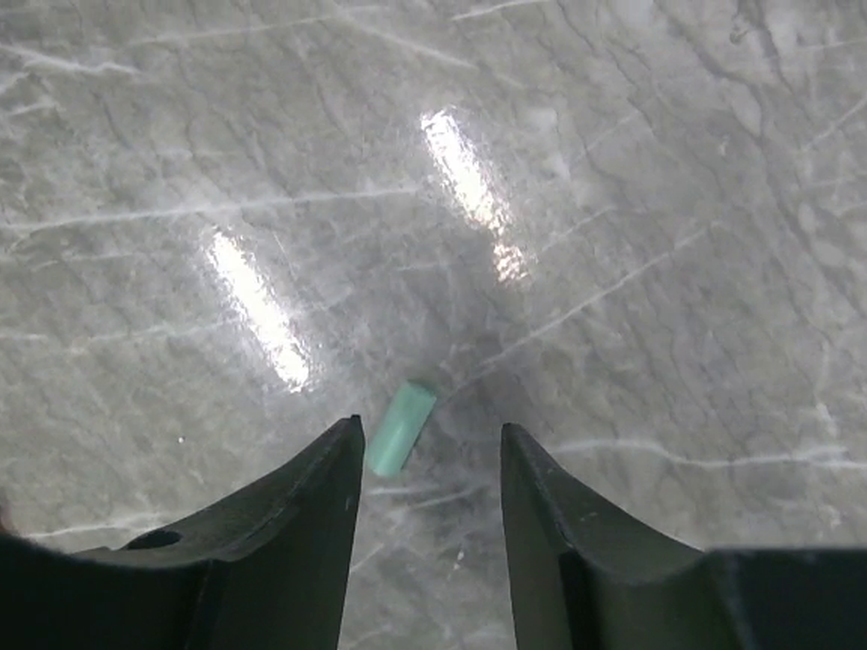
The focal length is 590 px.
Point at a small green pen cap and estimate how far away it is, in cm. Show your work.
Pixel: (401, 428)
Opposite edges: (375, 474), (422, 385)
Size in pixels = √((422 − 375)² + (474 − 385)²) = 101 px
Physical size ≈ 3.5 cm
Distance from the camera = focal length × physical size ÷ size in pixels = 590 × 3.5 ÷ 101 = 20.4 cm
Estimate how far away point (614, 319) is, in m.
0.194
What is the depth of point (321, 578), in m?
0.103
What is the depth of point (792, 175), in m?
0.187
